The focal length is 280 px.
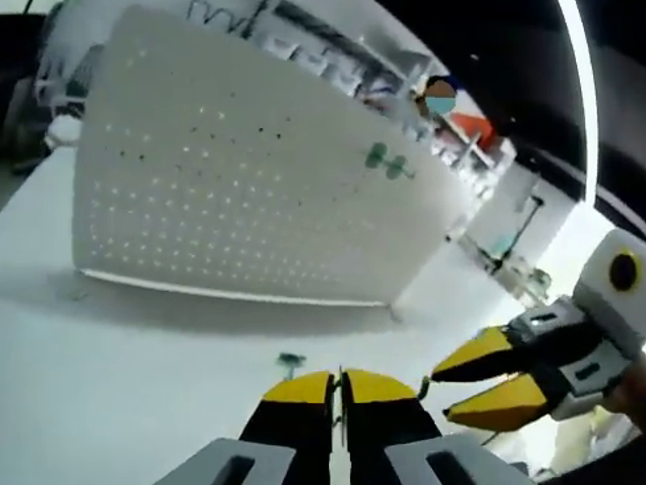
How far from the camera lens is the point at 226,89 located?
27.0 cm

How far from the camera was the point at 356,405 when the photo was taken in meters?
0.072

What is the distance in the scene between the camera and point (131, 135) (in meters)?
0.250

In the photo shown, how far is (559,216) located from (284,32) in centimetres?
510.5

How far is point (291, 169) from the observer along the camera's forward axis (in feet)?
1.214

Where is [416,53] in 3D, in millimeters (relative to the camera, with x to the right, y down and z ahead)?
(1001, -2053, 2425)

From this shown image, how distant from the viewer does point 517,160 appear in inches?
168.21

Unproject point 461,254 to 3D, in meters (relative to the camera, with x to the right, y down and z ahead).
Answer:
(0.994, 0.087, 1.845)

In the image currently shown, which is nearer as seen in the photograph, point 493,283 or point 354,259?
point 354,259

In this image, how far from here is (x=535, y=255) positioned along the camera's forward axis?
3875 mm

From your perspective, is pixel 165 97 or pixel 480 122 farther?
pixel 480 122

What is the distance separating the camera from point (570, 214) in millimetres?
3534

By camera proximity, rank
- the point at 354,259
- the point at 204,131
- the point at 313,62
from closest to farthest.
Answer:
1. the point at 204,131
2. the point at 354,259
3. the point at 313,62

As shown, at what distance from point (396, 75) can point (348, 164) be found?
264.0 centimetres

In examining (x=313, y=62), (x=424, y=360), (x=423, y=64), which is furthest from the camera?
(x=423, y=64)

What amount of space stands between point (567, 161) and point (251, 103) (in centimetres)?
498.3

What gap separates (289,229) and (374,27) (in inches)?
120.80

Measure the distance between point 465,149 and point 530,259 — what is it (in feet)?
7.817

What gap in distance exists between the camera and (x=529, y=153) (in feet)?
12.762

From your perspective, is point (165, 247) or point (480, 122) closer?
point (165, 247)

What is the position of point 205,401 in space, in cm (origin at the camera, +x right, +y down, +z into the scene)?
(-14.6, 19.5, 28.5)

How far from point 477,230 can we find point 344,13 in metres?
4.067

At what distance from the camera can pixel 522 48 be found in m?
1.662
